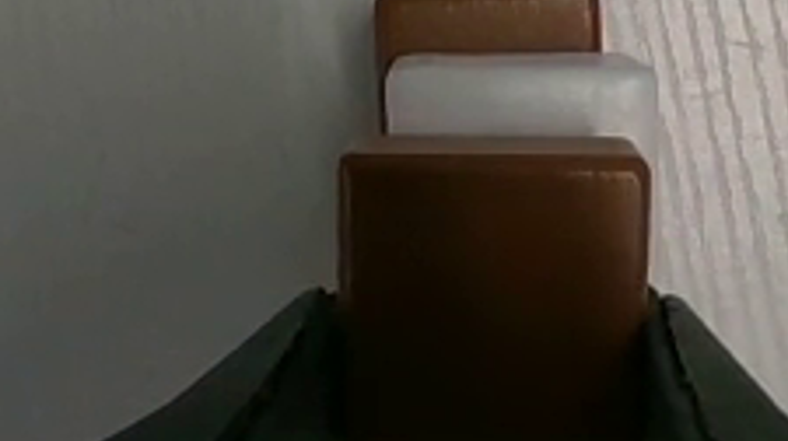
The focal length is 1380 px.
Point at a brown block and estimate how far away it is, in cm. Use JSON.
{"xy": [492, 250], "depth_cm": 14.0}
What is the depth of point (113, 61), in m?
0.20
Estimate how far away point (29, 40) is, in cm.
20.4
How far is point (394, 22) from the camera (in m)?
0.18
